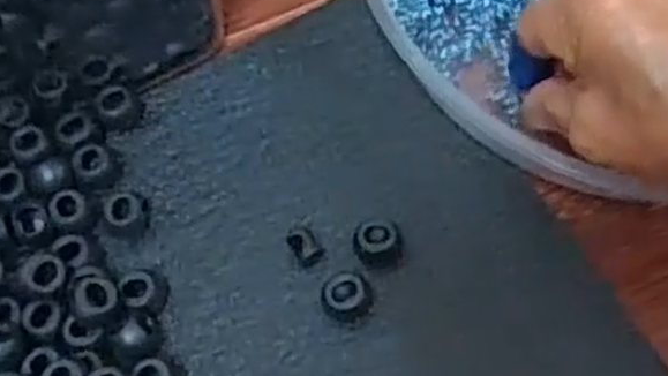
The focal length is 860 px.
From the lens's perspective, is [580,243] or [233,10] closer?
[580,243]

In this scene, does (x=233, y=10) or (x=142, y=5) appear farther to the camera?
(x=233, y=10)

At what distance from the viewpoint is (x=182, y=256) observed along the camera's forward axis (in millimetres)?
330

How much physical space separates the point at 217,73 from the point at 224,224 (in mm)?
73

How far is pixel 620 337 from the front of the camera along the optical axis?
0.975ft

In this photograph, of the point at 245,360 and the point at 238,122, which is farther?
the point at 238,122

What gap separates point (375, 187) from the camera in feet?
1.091

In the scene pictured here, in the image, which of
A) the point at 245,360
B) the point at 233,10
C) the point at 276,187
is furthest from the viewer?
the point at 233,10

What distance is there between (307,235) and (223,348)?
0.051 meters

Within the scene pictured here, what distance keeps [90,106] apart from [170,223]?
63 millimetres

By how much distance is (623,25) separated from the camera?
252 millimetres

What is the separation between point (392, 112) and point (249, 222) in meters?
0.072

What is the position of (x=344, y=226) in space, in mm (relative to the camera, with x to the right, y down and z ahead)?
(4, 15, 325)

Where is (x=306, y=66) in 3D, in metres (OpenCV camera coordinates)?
(-0.011, -0.051, 0.364)

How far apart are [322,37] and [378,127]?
52 millimetres

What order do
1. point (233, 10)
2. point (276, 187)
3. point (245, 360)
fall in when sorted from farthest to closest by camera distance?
point (233, 10) → point (276, 187) → point (245, 360)

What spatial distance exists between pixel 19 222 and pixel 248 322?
9.7cm

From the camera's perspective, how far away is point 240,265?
32.7 centimetres

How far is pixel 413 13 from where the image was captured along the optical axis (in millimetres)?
356

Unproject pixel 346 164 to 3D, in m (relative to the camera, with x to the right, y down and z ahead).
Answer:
(0.005, -0.009, 0.340)

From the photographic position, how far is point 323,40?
14.53 inches

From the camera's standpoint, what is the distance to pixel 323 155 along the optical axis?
34.3 centimetres

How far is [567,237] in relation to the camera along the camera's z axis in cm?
31.7
